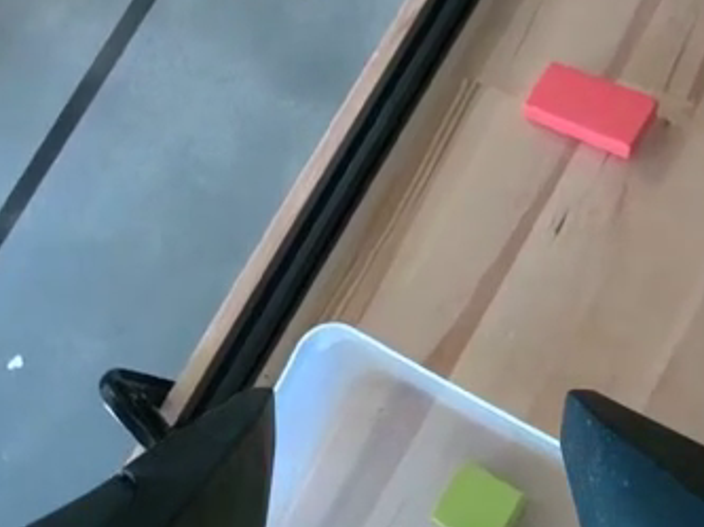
**If fog creeps into the image from the top edge, which of the red block at (x=582, y=104) or the yellow-green block at (x=478, y=506) is swallowed first?**
the red block

**Suppose a fan blew on the red block at (x=582, y=104) from the side that faces away from the centre of the picture. Which way would it get pushed, right or left?**
left

**Which side should I shove the yellow-green block at (x=478, y=506) from, left or right, so it slides out of the frame across the more distant side edge?**
right

